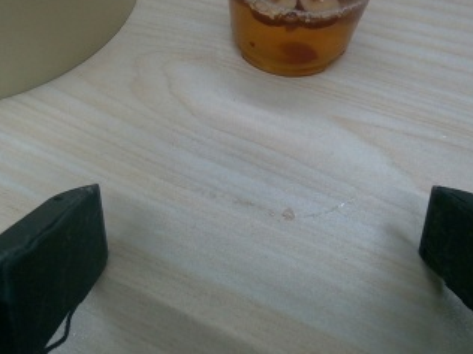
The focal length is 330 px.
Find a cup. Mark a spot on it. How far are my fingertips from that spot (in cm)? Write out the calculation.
Where the fingertips would meet: at (258, 199), depth ≈ 11.2 cm
Cup: at (298, 33), depth ≈ 10.8 cm
Ahead = object depth - fingertip depth = 10.8 - 11.2 = -0.4 cm
Right of the fingertips ≈ 1.3 cm
Down from the fingertips ≈ -5.6 cm
Total distance = √(ahead² + right² + down²) = √((-0.4)² + 1.3² + (-5.6)²) = 5.8 cm
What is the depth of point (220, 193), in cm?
10.4
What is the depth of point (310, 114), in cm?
11.8
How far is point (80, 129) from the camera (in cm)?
11.6
